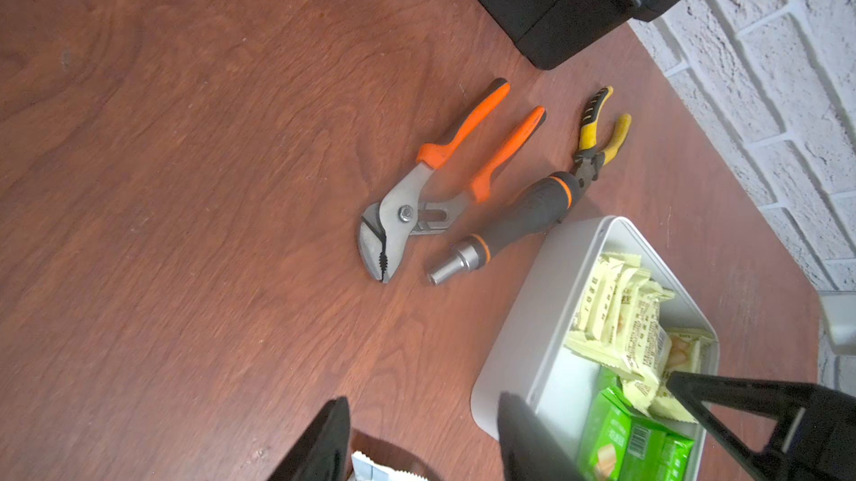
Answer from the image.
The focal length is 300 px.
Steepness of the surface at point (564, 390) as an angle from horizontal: 1 degree
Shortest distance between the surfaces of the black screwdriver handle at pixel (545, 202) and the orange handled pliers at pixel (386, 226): 1.5 centimetres
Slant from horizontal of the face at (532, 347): 89 degrees
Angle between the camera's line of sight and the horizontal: 63 degrees
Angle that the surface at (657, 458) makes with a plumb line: 7 degrees
